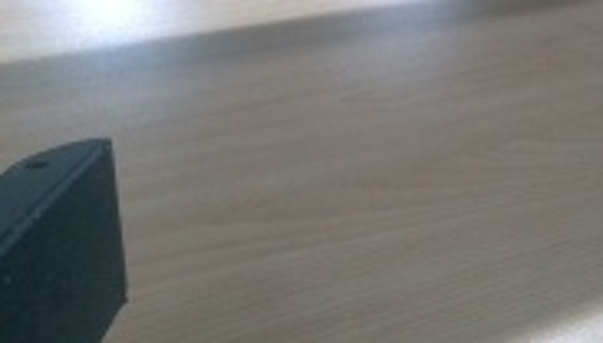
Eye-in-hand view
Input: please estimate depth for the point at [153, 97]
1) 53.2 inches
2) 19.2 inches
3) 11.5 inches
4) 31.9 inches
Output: 3) 11.5 inches
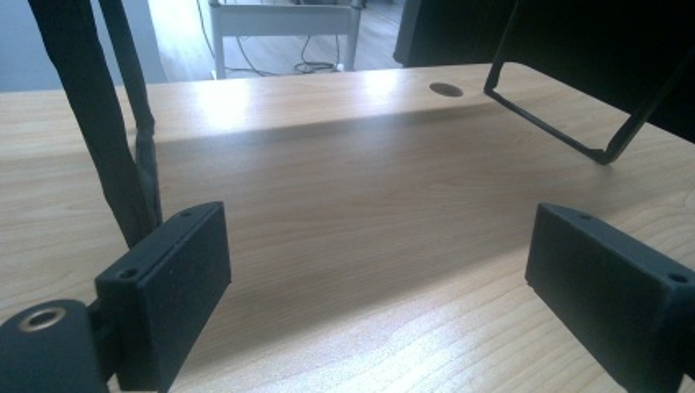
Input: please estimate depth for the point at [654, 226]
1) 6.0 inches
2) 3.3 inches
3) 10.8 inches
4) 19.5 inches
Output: 3) 10.8 inches
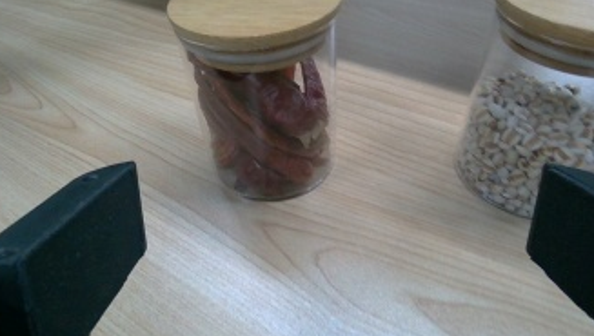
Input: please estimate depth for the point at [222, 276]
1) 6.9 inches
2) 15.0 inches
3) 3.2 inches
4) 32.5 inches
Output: 1) 6.9 inches
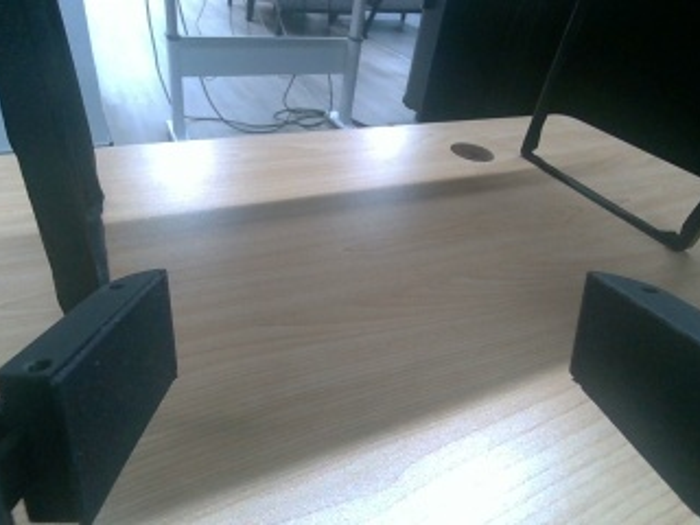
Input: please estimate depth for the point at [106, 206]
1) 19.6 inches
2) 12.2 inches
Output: 2) 12.2 inches
